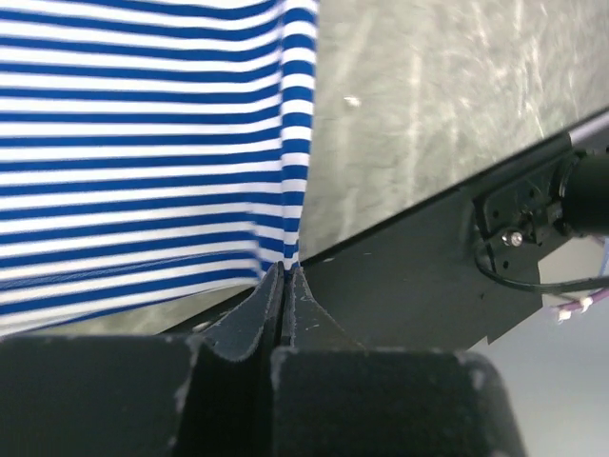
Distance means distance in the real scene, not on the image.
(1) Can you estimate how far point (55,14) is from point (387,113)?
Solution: 170 millimeters
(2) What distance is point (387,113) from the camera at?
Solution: 224 millimeters
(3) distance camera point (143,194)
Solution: 170 millimeters
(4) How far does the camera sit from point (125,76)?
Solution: 162 millimeters
